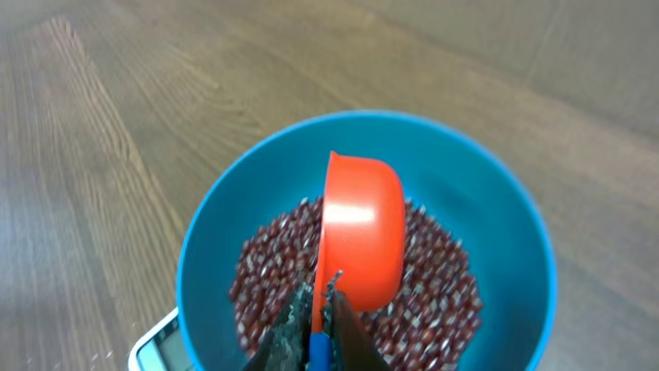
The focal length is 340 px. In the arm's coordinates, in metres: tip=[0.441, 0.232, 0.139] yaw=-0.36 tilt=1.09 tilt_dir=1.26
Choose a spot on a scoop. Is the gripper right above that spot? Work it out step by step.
Scoop: at (362, 228)
Going straight down, the gripper lands: below the picture
Offset right in the picture ≈ 0.012 m
Offset up in the picture ≈ 0.026 m
Picture right, in the arm's axes = (cos(yaw), sin(yaw)) = (cos(-0.36), sin(-0.36)) = (0.936, -0.352)
Picture up, in the arm's axes = (-sin(yaw), cos(yaw)) = (0.352, 0.936)
Move = offset right * picture right + offset up * picture up = 0.012 * (0.936, -0.352) + 0.026 * (0.352, 0.936) = (0.020, 0.020) m
New position = tip + move = (0.441, 0.232) + (0.020, 0.020) = (0.461, 0.252) m
Distance to move = sqrt(0.020^2 + 0.020^2) = 0.028 m
Lined up (within 0.02 m)? 0.028 >= 0.02, so no
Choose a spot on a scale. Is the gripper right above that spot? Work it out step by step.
Scale: at (159, 355)
Going straight down, the gripper lands: below the picture
Offset right in the picture ≈ -0.123 m
Offset up in the picture ≈ 0.014 m
Picture right, in the arm's axes = (cos(yaw), sin(yaw)) = (cos(-0.36), sin(-0.36)) = (0.936, -0.352)
Picture up, in the arm's axes = (-sin(yaw), cos(yaw)) = (0.352, 0.936)
Move = offset right * picture right + offset up * picture up = -0.123 * (0.936, -0.352) + 0.014 * (0.352, 0.936) = (-0.110, 0.056) m
New position = tip + move = (0.441, 0.232) + (-0.110, 0.056) = (0.331, 0.288) m
Distance to move = sqrt((-0.110)^2 + 0.056^2) = 0.123 m
Lined up (within 0.02 m)? 0.123 >= 0.02, so no
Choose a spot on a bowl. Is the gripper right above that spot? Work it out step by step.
Bowl: at (458, 180)
Going straight down, the gripper lands: below the picture
Offset right in the picture ≈ 0.069 m
Offset up in the picture ≈ 0.088 m
Picture right, in the arm's axes = (cos(yaw), sin(yaw)) = (cos(-0.36), sin(-0.36)) = (0.936, -0.352)
Picture up, in the arm's axes = (-sin(yaw), cos(yaw)) = (0.352, 0.936)
Move = offset right * picture right + offset up * picture up = 0.069 * (0.936, -0.352) + 0.088 * (0.352, 0.936) = (0.096, 0.058) m
New position = tip + move = (0.441, 0.232) + (0.096, 0.058) = (0.537, 0.290) m
Distance to move = sqrt(0.096^2 + 0.058^2) = 0.112 m
Lined up (within 0.02 m)? 0.112 >= 0.02, so no
